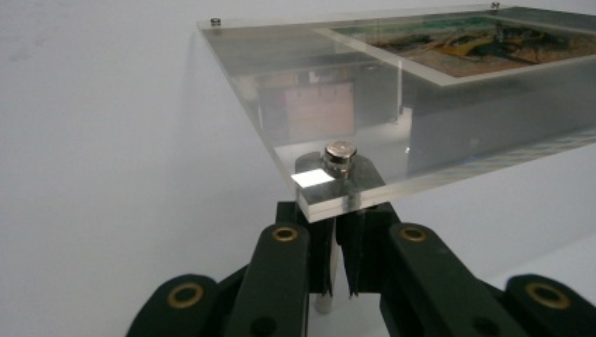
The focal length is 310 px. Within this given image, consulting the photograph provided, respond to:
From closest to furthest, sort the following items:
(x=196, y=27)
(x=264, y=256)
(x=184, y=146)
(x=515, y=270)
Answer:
(x=264, y=256) → (x=515, y=270) → (x=184, y=146) → (x=196, y=27)

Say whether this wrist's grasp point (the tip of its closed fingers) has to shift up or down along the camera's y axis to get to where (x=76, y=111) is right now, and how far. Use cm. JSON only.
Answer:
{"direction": "up", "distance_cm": 4.0}

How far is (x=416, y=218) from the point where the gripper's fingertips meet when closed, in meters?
0.06

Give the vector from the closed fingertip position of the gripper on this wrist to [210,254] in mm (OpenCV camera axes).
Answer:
(-46, 29, 12)

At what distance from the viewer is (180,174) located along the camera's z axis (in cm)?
15.2

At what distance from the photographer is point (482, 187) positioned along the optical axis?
163mm

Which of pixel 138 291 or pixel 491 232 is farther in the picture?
pixel 491 232

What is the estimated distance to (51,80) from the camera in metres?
0.19

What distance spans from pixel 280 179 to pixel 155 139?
7.3 cm

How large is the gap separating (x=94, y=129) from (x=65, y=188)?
4.2 centimetres

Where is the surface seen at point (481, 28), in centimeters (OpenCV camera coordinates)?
(13.5, -10.2, 22.1)

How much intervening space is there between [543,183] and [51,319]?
0.774ft

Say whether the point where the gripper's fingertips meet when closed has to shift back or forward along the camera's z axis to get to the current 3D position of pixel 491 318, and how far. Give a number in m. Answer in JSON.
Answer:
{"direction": "back", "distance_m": 0.066}

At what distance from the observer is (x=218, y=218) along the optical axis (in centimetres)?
13.6

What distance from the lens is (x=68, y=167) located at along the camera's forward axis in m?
0.15

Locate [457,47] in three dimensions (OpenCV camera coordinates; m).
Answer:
(0.095, -0.071, 0.177)

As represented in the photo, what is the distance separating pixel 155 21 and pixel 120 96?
11.0cm

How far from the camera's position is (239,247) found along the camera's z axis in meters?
0.13

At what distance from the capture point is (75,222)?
12.9 centimetres

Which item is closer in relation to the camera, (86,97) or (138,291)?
(138,291)

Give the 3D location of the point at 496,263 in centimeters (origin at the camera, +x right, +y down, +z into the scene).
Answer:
(8.8, 4.2, 13.3)

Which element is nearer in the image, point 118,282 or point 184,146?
point 118,282

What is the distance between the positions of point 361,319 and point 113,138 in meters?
0.15

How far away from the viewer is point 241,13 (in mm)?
288

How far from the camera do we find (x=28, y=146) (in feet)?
0.51

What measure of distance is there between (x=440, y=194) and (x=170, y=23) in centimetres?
25.3

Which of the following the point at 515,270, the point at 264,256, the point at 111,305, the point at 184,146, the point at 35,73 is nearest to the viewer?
the point at 264,256
